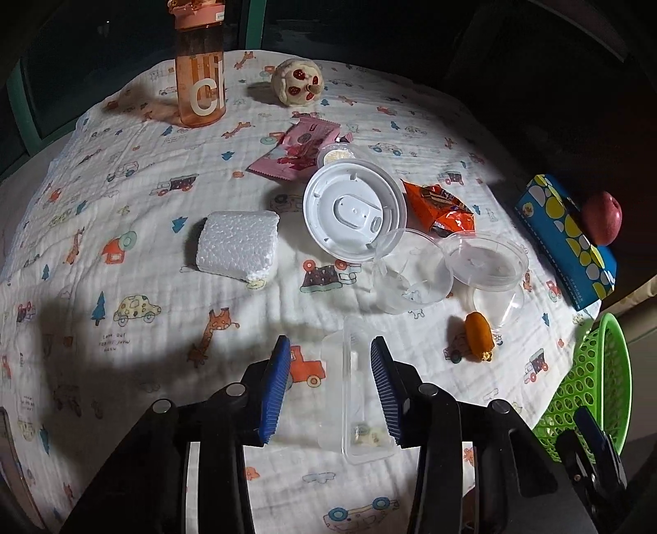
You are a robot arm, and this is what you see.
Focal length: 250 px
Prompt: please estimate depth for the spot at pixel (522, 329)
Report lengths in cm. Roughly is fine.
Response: Its depth is about 22 cm.

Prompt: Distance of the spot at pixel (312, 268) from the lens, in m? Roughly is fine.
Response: 0.21 m from the camera.

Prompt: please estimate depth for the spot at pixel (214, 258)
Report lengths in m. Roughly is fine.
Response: It's roughly 0.18 m from the lens.

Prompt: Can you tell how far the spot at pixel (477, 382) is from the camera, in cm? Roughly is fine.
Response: The camera is 19 cm from the spot at pixel (477, 382).

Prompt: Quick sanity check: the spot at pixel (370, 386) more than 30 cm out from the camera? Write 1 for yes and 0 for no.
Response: 0

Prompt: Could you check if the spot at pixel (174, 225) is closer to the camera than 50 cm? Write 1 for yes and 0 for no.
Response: 1

